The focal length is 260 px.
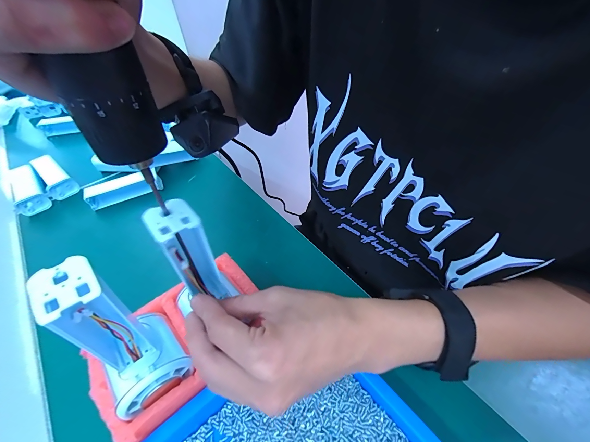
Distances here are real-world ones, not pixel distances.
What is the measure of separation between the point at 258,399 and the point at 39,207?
0.47m

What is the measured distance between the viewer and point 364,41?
19.5cm

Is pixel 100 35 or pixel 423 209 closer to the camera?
pixel 100 35

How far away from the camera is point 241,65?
0.27 meters

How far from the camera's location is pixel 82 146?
0.58 meters

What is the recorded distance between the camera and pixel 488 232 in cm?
20.2

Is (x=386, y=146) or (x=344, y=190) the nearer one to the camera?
(x=386, y=146)

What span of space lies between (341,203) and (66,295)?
0.784ft

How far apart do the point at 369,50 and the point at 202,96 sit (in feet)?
0.42

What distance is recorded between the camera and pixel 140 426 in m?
0.19

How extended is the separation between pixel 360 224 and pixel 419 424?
18.1 centimetres

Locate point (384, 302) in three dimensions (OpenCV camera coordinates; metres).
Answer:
(0.063, 0.057, 0.186)

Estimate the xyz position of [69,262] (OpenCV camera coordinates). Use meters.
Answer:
(-0.118, 0.022, 0.138)

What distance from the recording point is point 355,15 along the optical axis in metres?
0.19

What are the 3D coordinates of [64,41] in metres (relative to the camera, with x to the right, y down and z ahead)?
(-0.069, -0.054, 0.079)

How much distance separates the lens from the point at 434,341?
0.599 ft

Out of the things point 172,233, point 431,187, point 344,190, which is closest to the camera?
point 172,233

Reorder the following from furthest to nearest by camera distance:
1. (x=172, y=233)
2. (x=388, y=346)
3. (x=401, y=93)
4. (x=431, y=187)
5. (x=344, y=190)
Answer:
(x=344, y=190) > (x=431, y=187) > (x=401, y=93) > (x=388, y=346) > (x=172, y=233)

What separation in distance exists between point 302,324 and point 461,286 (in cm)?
17.9

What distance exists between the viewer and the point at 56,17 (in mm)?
74

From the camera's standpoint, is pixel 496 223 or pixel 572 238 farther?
pixel 496 223

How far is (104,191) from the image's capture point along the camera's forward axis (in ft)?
1.27

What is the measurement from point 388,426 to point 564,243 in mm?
180
